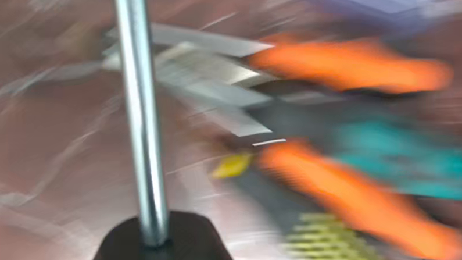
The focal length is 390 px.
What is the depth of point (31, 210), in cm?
19.2
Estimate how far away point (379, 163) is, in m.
0.175
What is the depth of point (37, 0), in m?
0.184
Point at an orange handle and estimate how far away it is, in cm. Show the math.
Pixel: (370, 208)
Opposite edges: (351, 226), (375, 182)
Size in the image = √((375 − 351)² + (226 − 182)²) = 50 px
True size ≈ 2.3 cm
Distance = focal length × true size ÷ size in the image = 390 × 2.3 ÷ 50 = 17.9 cm
